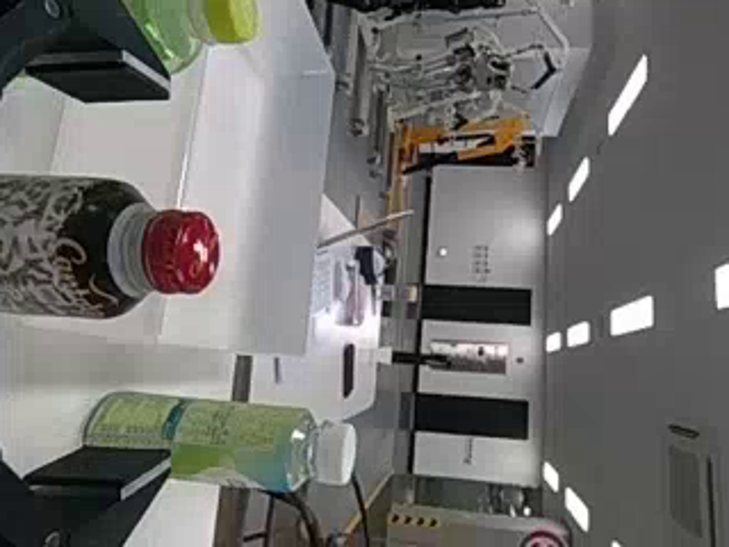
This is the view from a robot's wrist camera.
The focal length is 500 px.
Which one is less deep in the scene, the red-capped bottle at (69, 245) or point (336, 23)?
The red-capped bottle at (69, 245).

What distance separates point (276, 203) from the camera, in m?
0.585 m.

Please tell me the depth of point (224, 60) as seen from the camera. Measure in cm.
51.7 cm.

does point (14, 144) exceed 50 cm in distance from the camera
No.

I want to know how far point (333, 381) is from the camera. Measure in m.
1.406 m.

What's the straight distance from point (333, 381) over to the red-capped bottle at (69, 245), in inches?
48.4 in.

